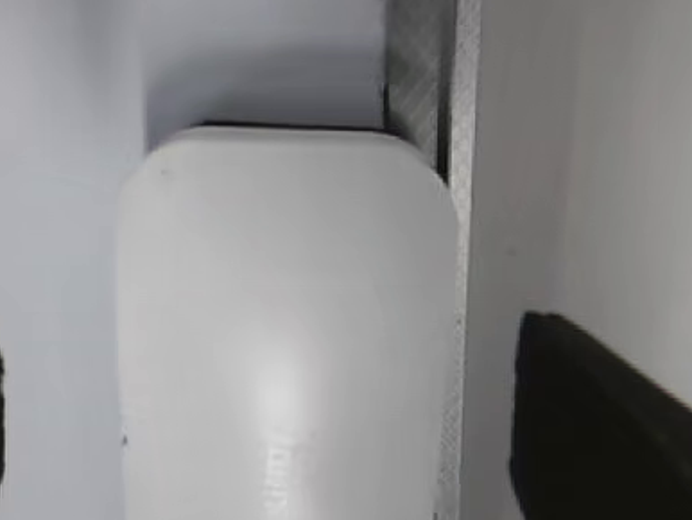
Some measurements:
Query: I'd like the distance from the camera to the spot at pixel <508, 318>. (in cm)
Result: 21.0
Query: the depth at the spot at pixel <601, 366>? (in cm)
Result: 10.5
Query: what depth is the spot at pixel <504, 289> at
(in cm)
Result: 20.7
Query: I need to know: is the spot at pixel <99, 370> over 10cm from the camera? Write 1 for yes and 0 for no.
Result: 1
